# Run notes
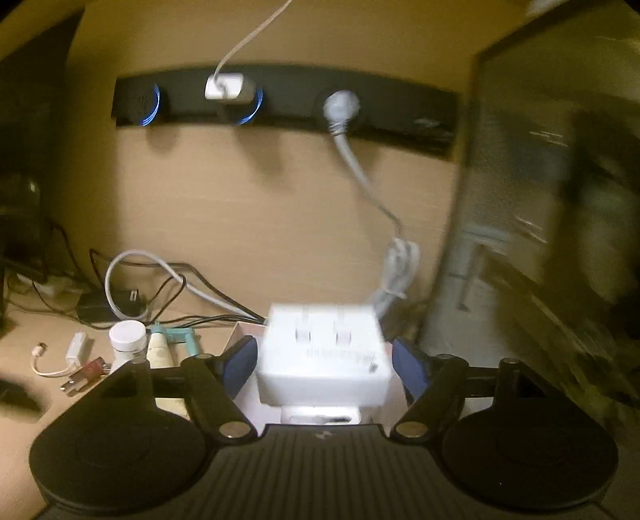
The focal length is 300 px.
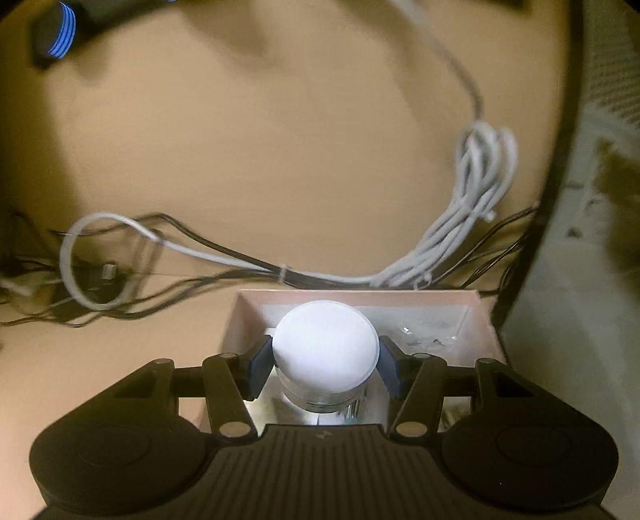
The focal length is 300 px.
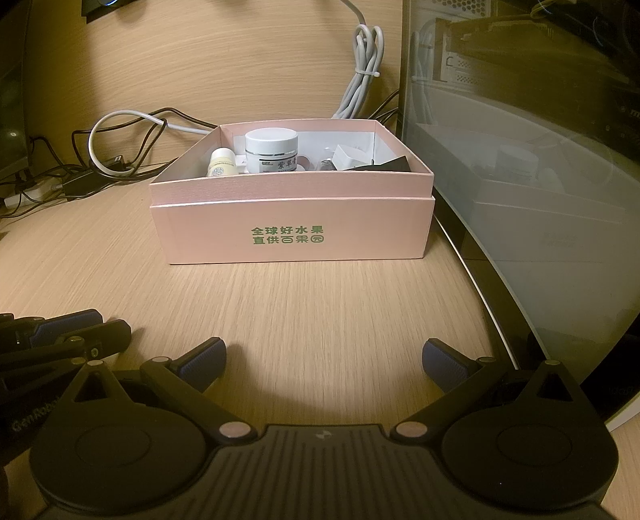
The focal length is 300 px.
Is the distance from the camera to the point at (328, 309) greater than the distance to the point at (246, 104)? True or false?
False.
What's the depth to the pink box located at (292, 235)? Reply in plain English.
About 202 millimetres.
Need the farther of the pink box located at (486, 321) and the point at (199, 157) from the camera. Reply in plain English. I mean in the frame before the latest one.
The farther one is the point at (199, 157).
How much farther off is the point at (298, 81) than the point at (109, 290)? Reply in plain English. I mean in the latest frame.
by 173 millimetres
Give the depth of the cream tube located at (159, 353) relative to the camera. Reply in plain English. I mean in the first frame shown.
It's roughly 328 millimetres from the lens.
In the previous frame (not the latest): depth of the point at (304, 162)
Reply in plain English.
About 240 millimetres.
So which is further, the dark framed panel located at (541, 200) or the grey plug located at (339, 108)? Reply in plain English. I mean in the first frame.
Probably the grey plug.
